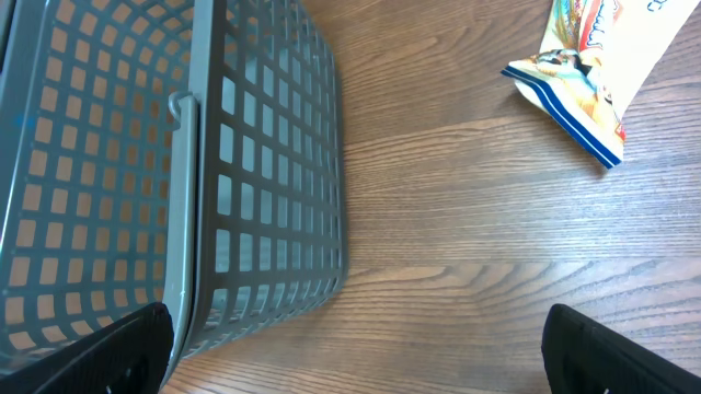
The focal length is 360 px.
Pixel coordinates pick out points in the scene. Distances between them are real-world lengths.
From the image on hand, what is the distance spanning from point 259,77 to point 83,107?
260 mm

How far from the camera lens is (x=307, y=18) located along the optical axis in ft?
1.313

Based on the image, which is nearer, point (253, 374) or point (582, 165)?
point (582, 165)

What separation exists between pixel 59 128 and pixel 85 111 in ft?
0.124

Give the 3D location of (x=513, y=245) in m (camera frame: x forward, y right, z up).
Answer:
(0.362, 0.165, -0.049)

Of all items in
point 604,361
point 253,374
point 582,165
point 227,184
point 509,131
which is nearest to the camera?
point 604,361

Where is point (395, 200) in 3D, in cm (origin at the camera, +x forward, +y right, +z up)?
(42.9, 5.3, -0.4)

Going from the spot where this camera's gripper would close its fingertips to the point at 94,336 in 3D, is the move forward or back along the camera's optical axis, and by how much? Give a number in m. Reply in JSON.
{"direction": "back", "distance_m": 0.026}

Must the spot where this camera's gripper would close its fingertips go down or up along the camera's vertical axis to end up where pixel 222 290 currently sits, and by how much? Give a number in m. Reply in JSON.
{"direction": "down", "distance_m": 0.027}

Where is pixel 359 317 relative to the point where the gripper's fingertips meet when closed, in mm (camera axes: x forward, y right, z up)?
(327, 10, -109)

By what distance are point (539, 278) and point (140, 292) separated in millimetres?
447

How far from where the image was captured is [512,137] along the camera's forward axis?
382mm

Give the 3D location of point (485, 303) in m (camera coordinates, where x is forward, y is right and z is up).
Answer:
(0.364, 0.138, -0.109)

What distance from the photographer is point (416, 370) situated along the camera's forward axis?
38.2 centimetres

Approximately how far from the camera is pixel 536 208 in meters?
0.359

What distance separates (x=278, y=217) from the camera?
0.287 metres

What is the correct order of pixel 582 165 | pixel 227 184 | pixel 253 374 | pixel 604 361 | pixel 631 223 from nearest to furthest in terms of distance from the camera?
pixel 604 361
pixel 227 184
pixel 631 223
pixel 582 165
pixel 253 374

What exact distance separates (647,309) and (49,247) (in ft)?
1.842

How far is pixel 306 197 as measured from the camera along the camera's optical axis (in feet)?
1.101

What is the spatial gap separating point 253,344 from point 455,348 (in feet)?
0.890

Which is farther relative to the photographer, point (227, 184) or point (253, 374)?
point (253, 374)

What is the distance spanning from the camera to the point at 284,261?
28.8cm

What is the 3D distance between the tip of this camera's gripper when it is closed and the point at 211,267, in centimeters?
13.9

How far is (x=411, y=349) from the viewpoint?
38.9cm

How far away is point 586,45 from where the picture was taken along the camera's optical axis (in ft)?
1.005

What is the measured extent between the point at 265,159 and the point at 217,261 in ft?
0.313

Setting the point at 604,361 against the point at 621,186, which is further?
the point at 621,186
